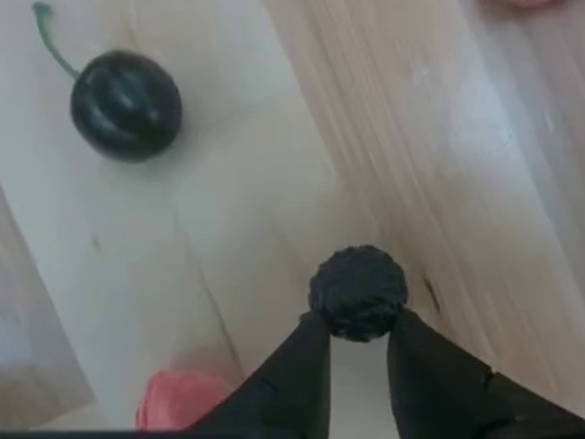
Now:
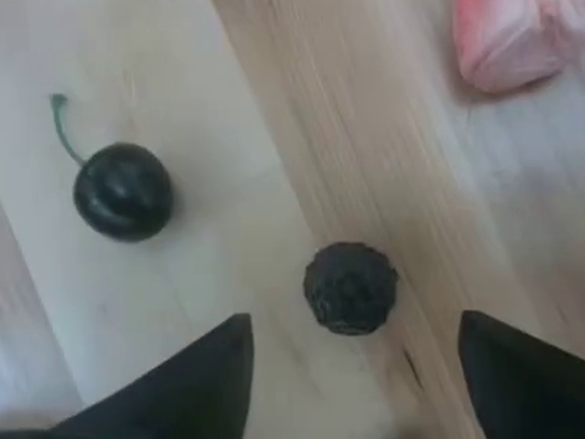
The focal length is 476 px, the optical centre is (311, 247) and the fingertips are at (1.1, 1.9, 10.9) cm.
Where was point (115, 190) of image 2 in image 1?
[120, 99]
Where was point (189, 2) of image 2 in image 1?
out of view
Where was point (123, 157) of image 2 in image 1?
[126, 66]
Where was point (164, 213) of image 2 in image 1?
[172, 130]
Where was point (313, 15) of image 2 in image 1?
out of view
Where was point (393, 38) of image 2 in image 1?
out of view
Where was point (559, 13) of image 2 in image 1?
out of view
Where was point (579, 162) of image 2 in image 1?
out of view
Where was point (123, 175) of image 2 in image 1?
[128, 84]
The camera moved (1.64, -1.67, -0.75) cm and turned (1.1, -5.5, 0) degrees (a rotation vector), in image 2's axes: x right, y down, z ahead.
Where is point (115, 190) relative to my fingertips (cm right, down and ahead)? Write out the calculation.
Match in image 1: (120, 99)
Lens distortion: small
Corrected for the turn = (120, 99) rotated by (-1.1, 5.5, 0) degrees = (172, 114)
Parallax in y = 114 - 190 = -76 px
Pixels from centre = 114 - 247 = -133 px
Depth = (focal length · move down - pixels from centre · move ahead) / parallax = (476 · (-1.67) - (-133) · (-0.75)) / (-76) = (-794.92 - 99.75) / (-76) = -894.67 / (-76) = 11.8 cm
Right of the camera = (x - centre x) · depth / focal length = (115 - 311) · 11.8 / 476 = -4.9 cm
Down from the camera = (y - centre y) · depth / focal length = (190 - 247) · 11.8 / 476 = -1.4 cm
From the fingertips = (right, down, depth) - fingertips = (-4.9, -1.4, 11.8) - (1.1, 1.9, 10.9) = (-6.0, -3.3, 0.9) cm
Between the fingers? no
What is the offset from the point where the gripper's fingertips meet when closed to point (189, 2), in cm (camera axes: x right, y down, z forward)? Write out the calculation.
Match in image 1: out of view, so can't triangulate
Depth ≈ 13.1 cm
Right of the camera = (x - centre x) · depth / focal length = (189 - 311) · 13.1 / 476 = -3.4 cm
Down from the camera = (y - centre y) · depth / focal length = (2 - 247) · 13.1 / 476 = -6.7 cm
From the fingertips = (right, down, depth) - fingertips = (-3.4, -6.7, 13.1) - (1.1, 1.9, 10.9) = (-4.5, -8.6, 2.2) cm
Between the fingers? no
